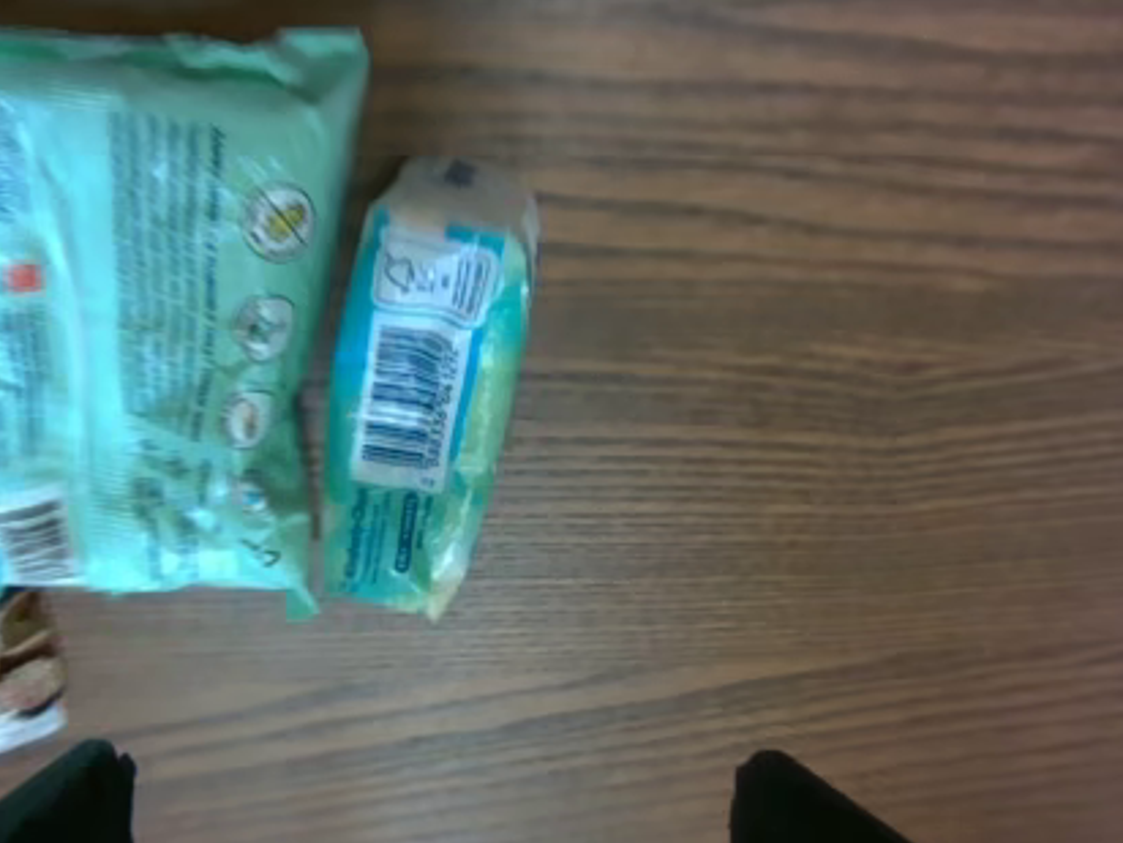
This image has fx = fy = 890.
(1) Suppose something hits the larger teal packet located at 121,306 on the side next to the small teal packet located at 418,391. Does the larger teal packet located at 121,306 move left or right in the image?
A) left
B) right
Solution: A)
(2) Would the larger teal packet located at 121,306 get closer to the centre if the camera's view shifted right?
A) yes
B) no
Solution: B)
